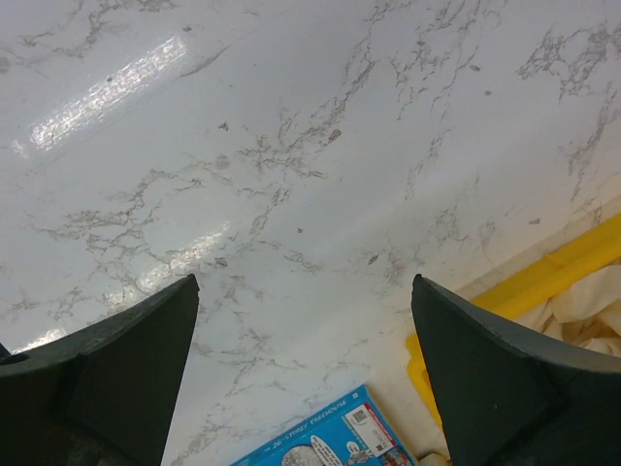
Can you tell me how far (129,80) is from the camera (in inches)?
12.81

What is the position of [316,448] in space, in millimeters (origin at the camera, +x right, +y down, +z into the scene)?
(9, 231, 406)

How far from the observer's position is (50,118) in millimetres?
327

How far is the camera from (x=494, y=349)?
0.278 feet

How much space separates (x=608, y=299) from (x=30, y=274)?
526mm

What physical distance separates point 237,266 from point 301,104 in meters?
0.165

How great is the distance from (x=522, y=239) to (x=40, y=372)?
430 millimetres

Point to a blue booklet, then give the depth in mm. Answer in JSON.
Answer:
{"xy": [319, 438], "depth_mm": 405}

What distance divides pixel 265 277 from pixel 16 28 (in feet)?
0.973

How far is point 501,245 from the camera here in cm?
39.6

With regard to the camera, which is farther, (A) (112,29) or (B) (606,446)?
(A) (112,29)

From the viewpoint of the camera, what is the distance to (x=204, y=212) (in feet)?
1.176

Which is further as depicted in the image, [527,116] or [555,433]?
[527,116]

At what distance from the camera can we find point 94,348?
0.267ft

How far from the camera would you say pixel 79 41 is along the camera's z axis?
1.033ft

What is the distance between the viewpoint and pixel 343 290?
391mm

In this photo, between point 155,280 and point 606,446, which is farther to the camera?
point 155,280

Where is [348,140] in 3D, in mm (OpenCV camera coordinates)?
(37, -88, 356)
